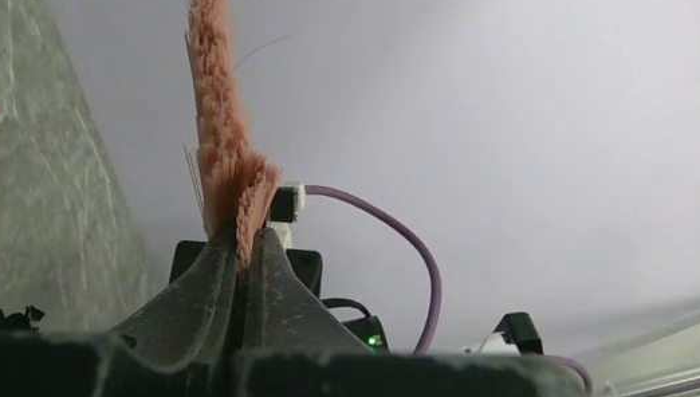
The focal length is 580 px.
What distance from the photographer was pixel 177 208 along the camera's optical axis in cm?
76.5

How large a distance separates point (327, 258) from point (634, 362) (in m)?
0.49

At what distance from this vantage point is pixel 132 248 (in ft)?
2.28

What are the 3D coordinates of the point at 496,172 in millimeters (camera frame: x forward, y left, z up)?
(804, -192, 36)

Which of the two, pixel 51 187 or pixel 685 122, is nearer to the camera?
pixel 51 187

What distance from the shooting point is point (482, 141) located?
786 mm

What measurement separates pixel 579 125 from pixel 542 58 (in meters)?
0.11

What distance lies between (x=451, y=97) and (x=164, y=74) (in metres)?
0.37

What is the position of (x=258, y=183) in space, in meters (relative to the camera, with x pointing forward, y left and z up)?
(0.141, 0.023, 0.004)

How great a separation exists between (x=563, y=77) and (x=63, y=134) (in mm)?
619

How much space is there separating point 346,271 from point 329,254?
35 millimetres

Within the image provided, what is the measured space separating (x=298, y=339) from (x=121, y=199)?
690 millimetres

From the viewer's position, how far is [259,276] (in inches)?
4.09

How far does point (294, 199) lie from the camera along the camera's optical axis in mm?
385

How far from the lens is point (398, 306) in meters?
0.83

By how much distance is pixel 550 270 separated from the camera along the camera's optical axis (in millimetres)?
858

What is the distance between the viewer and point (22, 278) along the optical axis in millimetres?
447

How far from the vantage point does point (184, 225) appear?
0.77 metres

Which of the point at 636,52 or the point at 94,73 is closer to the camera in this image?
the point at 94,73

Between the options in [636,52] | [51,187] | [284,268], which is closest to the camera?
[284,268]

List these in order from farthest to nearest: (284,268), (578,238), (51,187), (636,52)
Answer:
(578,238) > (636,52) > (51,187) > (284,268)

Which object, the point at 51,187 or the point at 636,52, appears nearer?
the point at 51,187

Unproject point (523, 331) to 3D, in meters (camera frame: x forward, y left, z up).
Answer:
(0.524, -0.146, -0.113)
